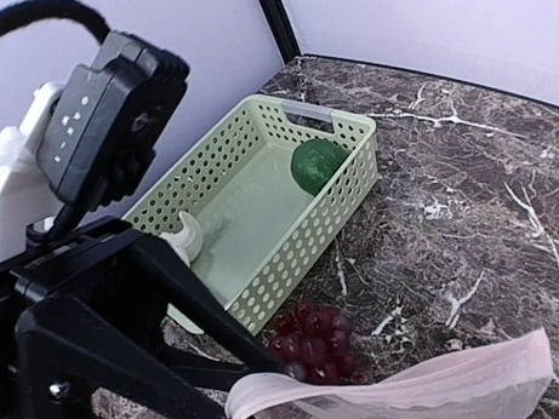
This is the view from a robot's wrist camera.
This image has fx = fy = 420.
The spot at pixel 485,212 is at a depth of 42 cm.
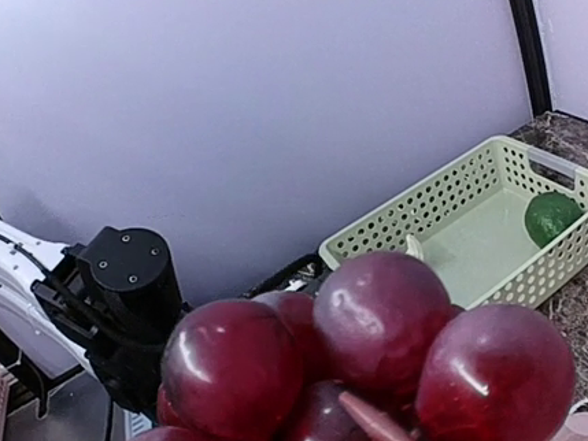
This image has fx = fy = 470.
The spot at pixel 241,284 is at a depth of 73 cm.
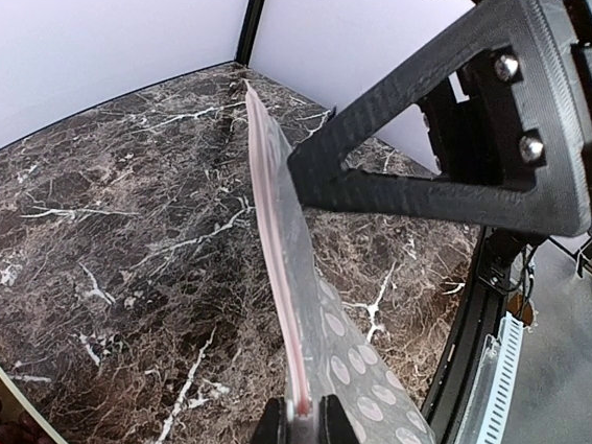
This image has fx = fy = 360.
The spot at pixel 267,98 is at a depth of 75 cm.
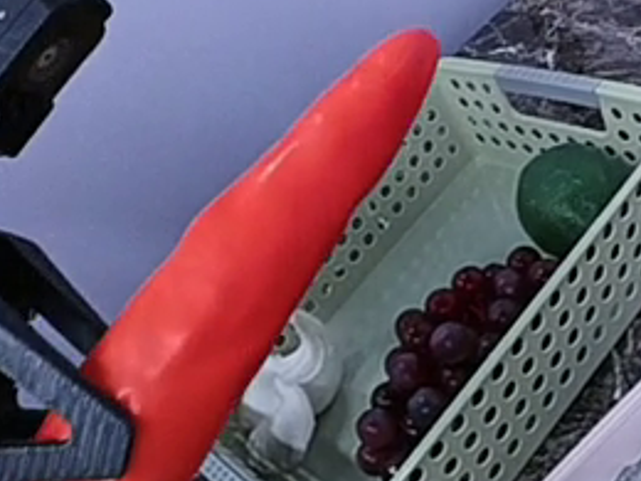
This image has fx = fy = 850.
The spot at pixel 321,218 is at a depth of 21 cm.
